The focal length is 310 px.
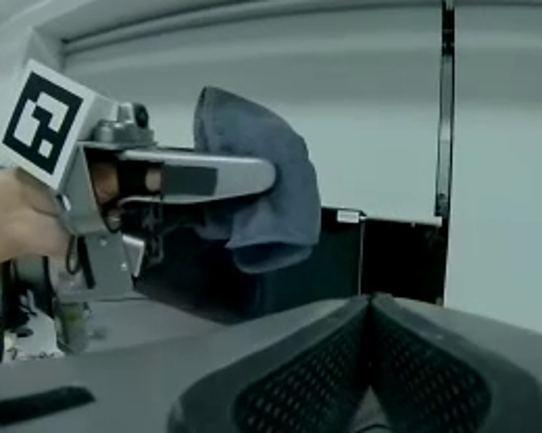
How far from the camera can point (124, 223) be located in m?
0.235

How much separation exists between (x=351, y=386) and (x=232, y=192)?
0.145 metres

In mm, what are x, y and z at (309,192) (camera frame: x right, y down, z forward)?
(27, -17, 232)

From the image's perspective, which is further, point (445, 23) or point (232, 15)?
point (232, 15)

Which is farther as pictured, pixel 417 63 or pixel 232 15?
pixel 232 15

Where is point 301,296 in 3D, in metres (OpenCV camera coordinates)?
(0.029, 0.084, 0.337)

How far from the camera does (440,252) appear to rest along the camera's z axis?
636 mm

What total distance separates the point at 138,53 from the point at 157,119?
1.068 ft

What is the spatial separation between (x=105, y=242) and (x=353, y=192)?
596 mm

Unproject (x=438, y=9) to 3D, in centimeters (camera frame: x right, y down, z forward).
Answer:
(38.8, -50.7, 58.4)

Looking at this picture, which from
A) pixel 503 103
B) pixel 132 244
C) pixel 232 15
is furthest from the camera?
pixel 232 15

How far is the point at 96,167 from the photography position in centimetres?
20.6

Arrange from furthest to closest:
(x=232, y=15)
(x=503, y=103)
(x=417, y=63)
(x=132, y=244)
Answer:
(x=232, y=15)
(x=417, y=63)
(x=503, y=103)
(x=132, y=244)

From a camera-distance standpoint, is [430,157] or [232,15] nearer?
[430,157]

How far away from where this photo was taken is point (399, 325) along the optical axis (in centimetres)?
9.5

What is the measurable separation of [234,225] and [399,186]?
1.778 feet

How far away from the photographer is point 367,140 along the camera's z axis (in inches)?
27.69

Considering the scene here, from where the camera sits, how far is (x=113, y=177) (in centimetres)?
21.3

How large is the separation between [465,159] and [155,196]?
2.055ft

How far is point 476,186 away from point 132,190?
0.641 m

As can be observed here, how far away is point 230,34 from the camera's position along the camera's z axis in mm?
907

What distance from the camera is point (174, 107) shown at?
40.39 inches

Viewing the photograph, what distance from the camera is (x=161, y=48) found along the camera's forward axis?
107.0 centimetres
